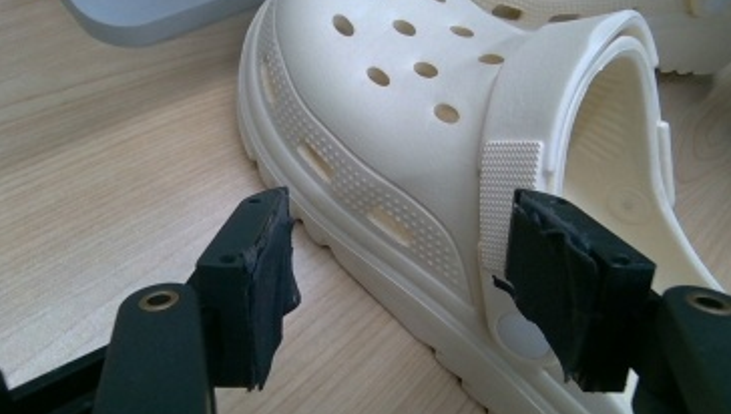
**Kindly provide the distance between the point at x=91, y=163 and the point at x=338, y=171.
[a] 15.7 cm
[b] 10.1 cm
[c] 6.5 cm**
b

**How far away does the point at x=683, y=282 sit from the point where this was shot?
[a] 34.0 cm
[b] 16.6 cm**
b

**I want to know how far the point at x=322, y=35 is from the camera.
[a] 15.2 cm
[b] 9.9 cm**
a

